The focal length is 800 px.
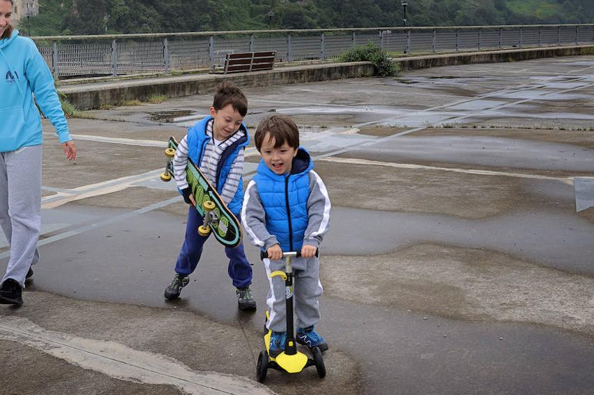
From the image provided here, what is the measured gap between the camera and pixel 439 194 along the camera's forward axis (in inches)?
286

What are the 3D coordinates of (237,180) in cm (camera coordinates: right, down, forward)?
(-31, -9, 420)

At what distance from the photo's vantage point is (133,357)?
3833mm

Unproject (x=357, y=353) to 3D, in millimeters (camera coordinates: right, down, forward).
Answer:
(288, 746, 3908)

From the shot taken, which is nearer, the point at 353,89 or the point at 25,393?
the point at 25,393

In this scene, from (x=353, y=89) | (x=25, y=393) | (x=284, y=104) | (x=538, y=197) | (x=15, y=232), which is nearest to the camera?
(x=25, y=393)

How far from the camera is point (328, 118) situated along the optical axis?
12.9 m

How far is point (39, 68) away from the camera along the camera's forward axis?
459cm

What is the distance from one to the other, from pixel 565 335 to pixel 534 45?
3555 centimetres

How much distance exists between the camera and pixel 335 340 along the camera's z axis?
13.3 feet

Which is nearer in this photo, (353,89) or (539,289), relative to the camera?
(539,289)

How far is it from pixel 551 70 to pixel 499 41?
9517mm

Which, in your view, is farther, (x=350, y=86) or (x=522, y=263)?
(x=350, y=86)

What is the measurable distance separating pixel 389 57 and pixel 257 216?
21.2m

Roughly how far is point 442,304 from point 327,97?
12.4m

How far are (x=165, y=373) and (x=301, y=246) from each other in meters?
0.85

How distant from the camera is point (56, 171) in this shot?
27.3ft

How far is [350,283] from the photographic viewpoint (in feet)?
16.1

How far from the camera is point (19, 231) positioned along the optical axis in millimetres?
4572

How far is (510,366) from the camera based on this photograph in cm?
375

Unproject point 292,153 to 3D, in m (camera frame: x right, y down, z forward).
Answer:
(-0.02, -0.19, 3.47)

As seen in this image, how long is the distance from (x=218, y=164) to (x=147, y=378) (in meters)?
1.17

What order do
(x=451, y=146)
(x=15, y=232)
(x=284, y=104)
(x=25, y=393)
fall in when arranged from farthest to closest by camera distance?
(x=284, y=104) → (x=451, y=146) → (x=15, y=232) → (x=25, y=393)
